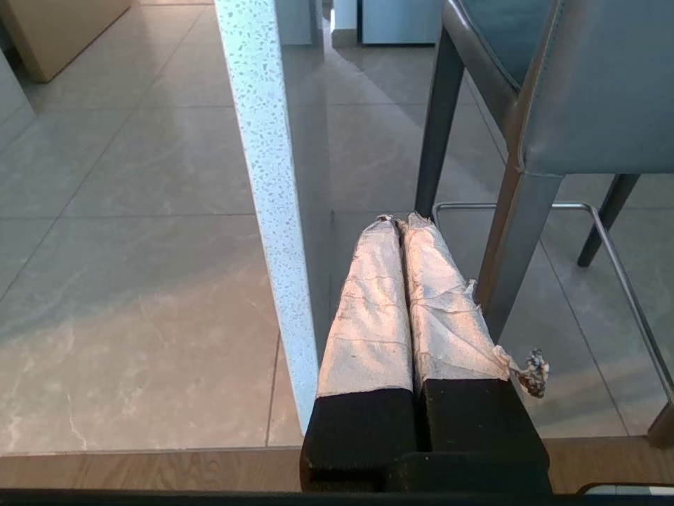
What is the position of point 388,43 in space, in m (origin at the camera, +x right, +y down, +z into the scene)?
(0.219, -0.884, 1.925)

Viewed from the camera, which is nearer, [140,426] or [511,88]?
[511,88]

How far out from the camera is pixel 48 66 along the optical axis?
171.8cm

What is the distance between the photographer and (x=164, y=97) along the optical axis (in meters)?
1.613

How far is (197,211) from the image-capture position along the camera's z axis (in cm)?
115.5

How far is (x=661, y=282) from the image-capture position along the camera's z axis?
0.954m

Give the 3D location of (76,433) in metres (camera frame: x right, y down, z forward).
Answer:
(-0.421, 0.294, 0.747)

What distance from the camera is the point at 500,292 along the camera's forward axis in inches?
18.44

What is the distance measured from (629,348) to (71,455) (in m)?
0.993

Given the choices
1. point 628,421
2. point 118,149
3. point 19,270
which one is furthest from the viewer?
point 118,149

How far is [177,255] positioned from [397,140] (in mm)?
737

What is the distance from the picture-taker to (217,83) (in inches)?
66.63

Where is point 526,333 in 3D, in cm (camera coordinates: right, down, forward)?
(37.2, 15.8, 87.3)

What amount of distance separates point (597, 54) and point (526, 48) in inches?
7.25

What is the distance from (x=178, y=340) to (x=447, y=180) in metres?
0.797

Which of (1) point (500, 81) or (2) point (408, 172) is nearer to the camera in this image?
(1) point (500, 81)

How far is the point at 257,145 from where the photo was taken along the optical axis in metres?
0.359

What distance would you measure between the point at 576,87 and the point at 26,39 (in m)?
1.905

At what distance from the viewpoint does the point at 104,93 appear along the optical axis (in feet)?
5.398

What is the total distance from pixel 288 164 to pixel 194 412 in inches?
22.01

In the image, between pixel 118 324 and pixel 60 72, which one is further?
pixel 60 72

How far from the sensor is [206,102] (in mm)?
1583

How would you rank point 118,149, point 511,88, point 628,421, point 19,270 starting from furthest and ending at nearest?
point 118,149 > point 19,270 > point 628,421 > point 511,88
